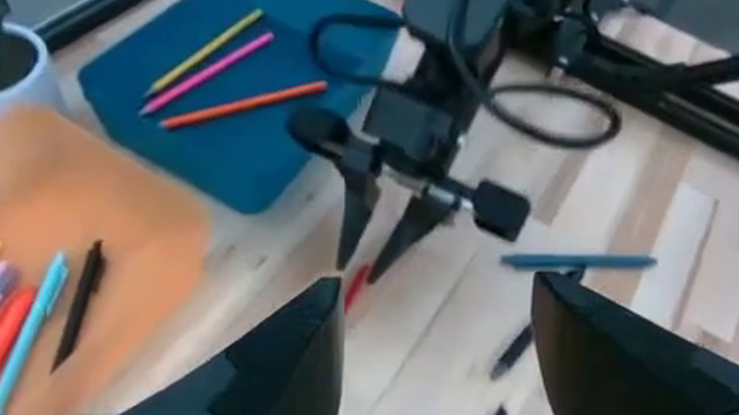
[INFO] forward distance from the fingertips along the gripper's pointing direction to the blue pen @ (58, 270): 30.1 cm
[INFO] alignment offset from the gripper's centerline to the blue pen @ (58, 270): left 24.9 cm / down 14.8 cm
